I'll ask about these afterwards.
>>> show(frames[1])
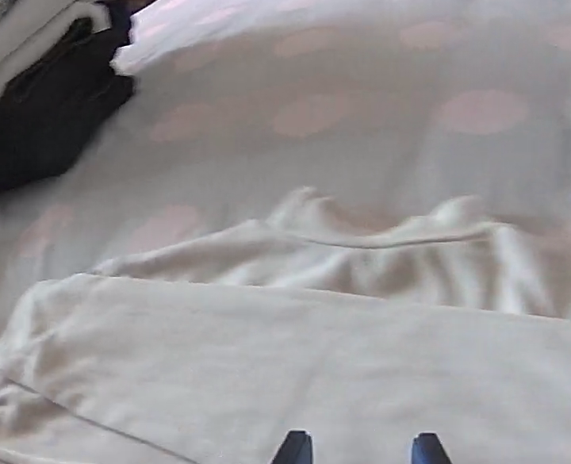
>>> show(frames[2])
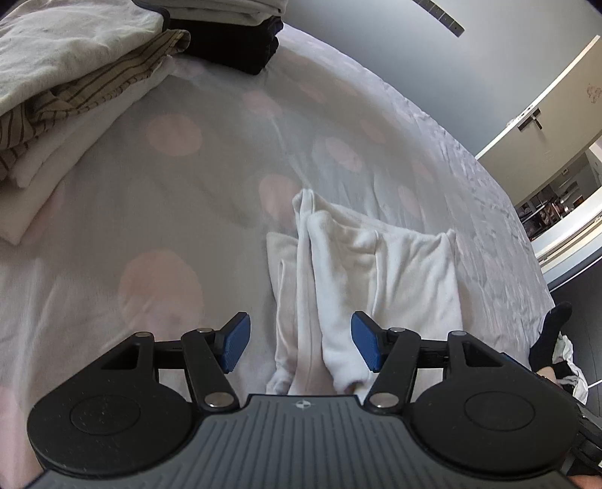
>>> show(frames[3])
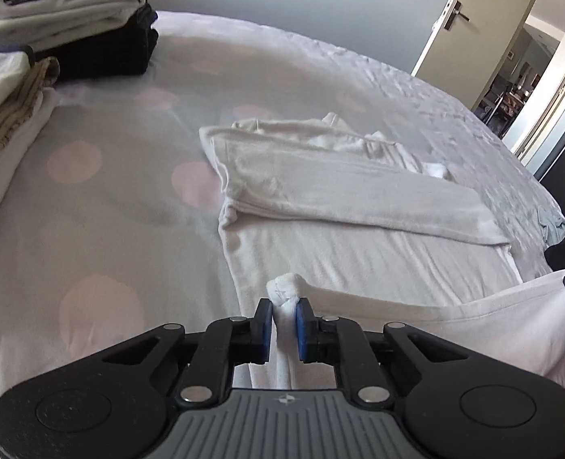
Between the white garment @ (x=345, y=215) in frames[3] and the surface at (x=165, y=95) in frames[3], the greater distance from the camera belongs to the surface at (x=165, y=95) in frames[3].
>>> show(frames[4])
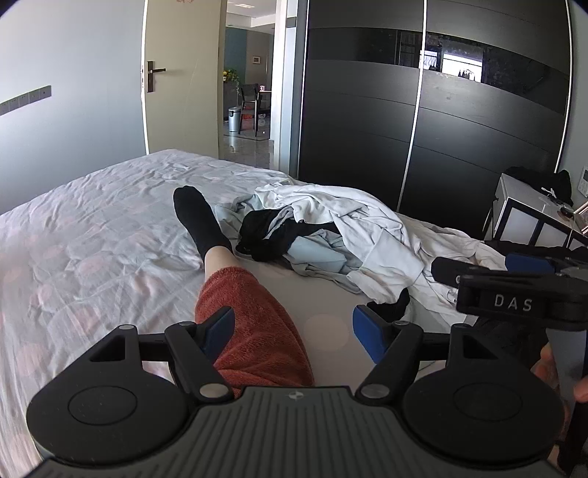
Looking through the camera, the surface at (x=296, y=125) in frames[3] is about 15 inches away.
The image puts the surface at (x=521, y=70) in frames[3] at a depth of 136 inches.
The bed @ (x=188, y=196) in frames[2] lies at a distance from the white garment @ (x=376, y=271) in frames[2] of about 8 inches.
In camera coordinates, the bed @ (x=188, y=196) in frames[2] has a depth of 9 inches.
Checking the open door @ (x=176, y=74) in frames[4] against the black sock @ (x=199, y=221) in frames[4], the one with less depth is the black sock.
